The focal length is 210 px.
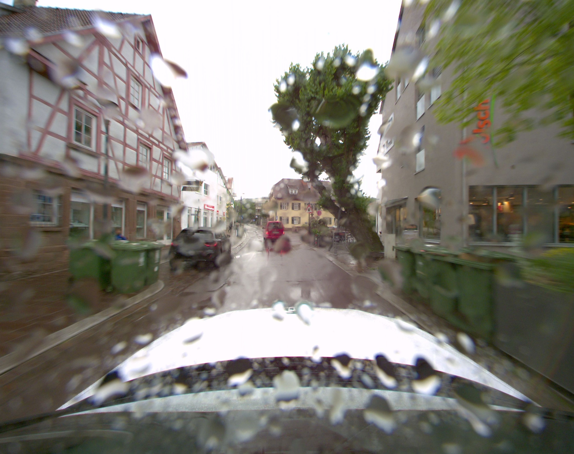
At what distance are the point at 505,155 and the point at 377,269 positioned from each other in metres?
7.28

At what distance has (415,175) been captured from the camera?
1228cm

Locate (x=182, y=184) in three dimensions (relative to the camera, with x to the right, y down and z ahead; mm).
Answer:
(-6987, -2584, 13845)

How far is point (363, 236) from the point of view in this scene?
11.2 meters

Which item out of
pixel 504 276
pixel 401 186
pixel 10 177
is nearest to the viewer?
pixel 504 276

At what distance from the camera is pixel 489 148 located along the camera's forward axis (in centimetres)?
271

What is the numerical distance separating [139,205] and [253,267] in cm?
692

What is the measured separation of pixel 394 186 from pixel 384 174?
9.10ft

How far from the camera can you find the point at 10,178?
5.39m

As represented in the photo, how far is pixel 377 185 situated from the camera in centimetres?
3249

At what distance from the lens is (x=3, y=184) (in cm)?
533

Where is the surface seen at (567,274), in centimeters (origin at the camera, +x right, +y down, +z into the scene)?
(236, 41, 183)

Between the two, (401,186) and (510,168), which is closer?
(510,168)

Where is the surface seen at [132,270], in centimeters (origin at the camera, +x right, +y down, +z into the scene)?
(-356, 100, 483)

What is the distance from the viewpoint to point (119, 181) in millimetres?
8840

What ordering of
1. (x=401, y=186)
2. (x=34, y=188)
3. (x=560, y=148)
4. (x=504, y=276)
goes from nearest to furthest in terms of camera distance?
(x=504, y=276)
(x=34, y=188)
(x=560, y=148)
(x=401, y=186)

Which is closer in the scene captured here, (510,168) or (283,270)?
(283,270)

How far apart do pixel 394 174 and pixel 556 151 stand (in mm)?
7778

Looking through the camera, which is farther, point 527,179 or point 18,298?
point 527,179

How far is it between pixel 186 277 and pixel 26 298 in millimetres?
3823

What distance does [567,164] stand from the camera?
8.32 meters

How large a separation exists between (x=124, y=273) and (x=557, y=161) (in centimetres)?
1497

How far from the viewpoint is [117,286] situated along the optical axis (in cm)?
476
